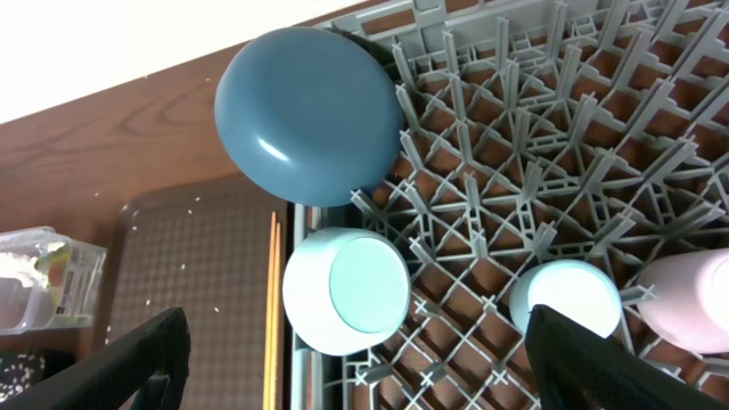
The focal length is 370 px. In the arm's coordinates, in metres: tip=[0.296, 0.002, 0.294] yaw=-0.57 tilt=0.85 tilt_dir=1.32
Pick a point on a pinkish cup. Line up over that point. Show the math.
Pinkish cup: pixel (687, 313)
Where the gripper would land: (462, 342)
Offset right in the image ≈ 0.152 m
Offset up in the image ≈ 0.019 m
Image right, in the arm's axes = (cos(yaw), sin(yaw)) = (cos(-0.57), sin(-0.57)) = (0.842, -0.540)
Image up, in the arm's axes = (-sin(yaw), cos(yaw)) = (0.540, 0.842)
Move = offset right · image right + offset up · image up = 0.152 · (0.842, -0.540) + 0.019 · (0.540, 0.842) = (0.138, -0.066) m
New position = tip + move = (0.296, 0.002) + (0.138, -0.066) = (0.434, -0.064) m
Length of the move = √(0.138² + (-0.066)²) = 0.153 m
Lined up already (within 0.02 m)? 0.153 ≥ 0.02, so no
